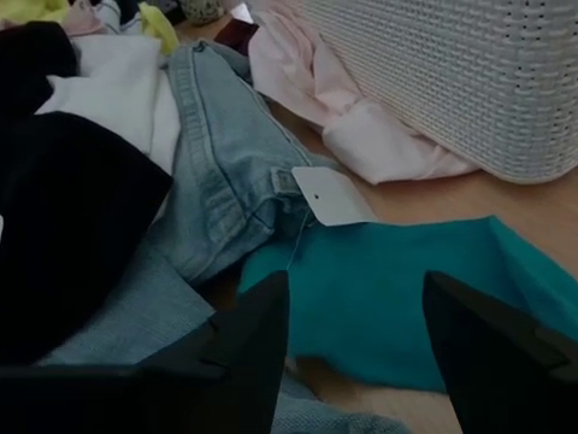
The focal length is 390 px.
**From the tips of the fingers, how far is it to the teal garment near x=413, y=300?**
Approx. 7.0 cm.

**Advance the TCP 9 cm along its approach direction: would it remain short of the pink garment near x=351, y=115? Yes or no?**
Yes.

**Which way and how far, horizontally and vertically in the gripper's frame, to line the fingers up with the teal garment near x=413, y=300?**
Right: 3.1 cm; down: 3.7 cm.

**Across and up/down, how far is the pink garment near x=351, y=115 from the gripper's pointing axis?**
Right: 0.8 cm; up: 3.3 cm.

